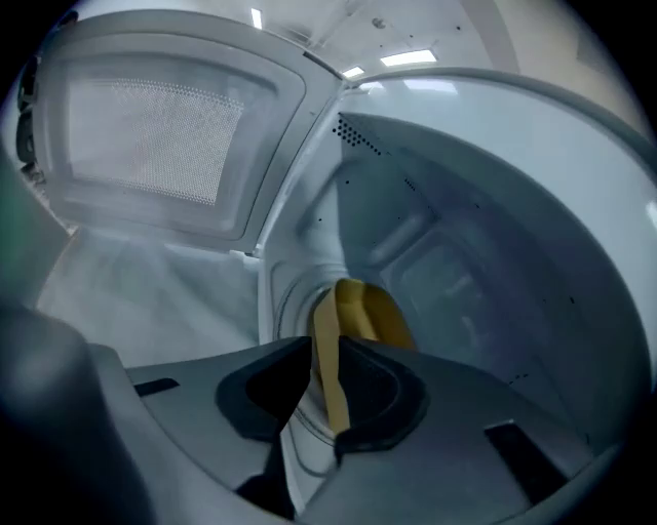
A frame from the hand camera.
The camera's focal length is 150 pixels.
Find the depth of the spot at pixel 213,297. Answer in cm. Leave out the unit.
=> 16.4
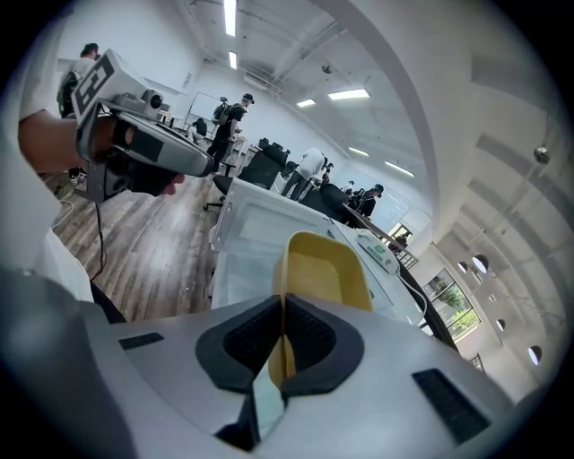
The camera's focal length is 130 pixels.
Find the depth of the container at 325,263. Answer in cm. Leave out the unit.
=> 17.1
